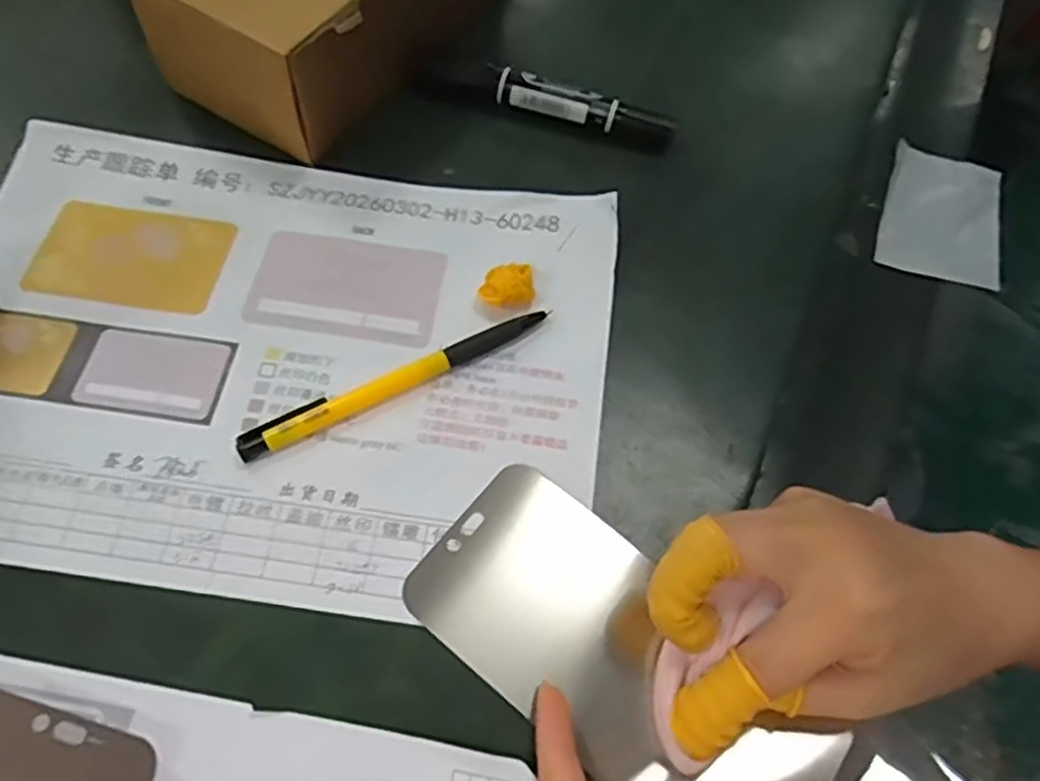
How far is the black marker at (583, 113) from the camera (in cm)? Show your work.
Edge pixels: (492, 81), (674, 136)
Actual size parallel to the image plane ≈ 10.0 cm
Apparent size = √((674 − 492)² + (136 − 81)²) = 190 px
Focal length ≈ 720 px
Distance = focal length × actual size / apparent size = 720 × 10.0 / 190 = 37.9 cm
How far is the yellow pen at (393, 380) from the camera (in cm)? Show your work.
Edge pixels: (238, 452), (548, 315)
Actual size parallel to the image plane ≈ 14.5 cm
Apparent size = √((548 − 238)² + (452 − 315)²) = 339 px
Distance = focal length × actual size / apparent size = 720 × 14.5 / 339 = 30.8 cm
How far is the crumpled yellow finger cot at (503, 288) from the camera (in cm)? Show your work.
Edge pixels: (477, 290), (535, 290)
Actual size parallel to the image plane ≈ 2.6 cm
Apparent size = 535 − 477 = 58 px
Distance = focal length × actual size / apparent size = 720 × 2.6 / 58 = 32.3 cm
